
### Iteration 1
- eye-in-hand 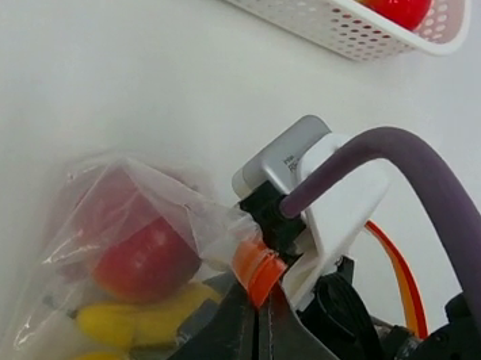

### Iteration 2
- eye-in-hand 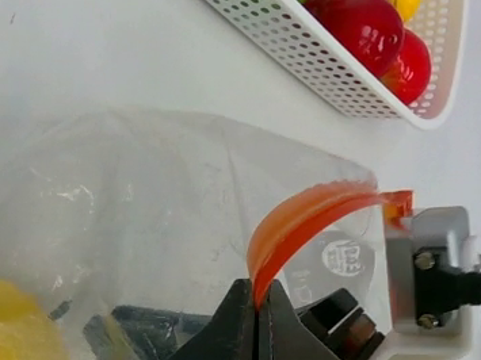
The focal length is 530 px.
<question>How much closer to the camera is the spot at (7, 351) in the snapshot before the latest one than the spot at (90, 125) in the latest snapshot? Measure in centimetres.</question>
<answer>6.5 centimeters</answer>
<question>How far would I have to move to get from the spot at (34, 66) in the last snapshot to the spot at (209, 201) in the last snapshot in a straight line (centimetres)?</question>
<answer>about 14.9 centimeters</answer>
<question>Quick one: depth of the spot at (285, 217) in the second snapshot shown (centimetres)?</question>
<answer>about 13.8 centimeters</answer>
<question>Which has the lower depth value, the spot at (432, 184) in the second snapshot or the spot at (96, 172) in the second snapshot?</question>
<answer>the spot at (96, 172) in the second snapshot</answer>
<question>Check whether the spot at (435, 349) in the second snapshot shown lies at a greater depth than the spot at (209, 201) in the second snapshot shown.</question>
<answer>nope</answer>
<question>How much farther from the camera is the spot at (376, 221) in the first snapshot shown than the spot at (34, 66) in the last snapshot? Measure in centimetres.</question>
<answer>15.5 centimeters</answer>
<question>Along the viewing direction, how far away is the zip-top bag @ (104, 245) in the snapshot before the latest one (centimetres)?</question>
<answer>about 32.5 centimeters</answer>
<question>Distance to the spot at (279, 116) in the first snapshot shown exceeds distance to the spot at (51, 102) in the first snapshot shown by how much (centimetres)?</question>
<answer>about 11.0 centimeters</answer>
